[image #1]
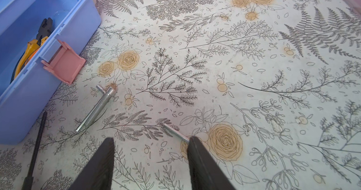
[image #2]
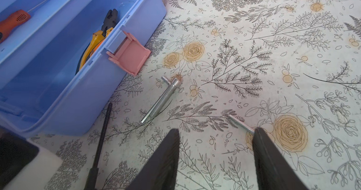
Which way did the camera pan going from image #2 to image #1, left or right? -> right
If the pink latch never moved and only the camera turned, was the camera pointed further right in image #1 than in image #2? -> yes
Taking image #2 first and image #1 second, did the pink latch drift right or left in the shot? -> left
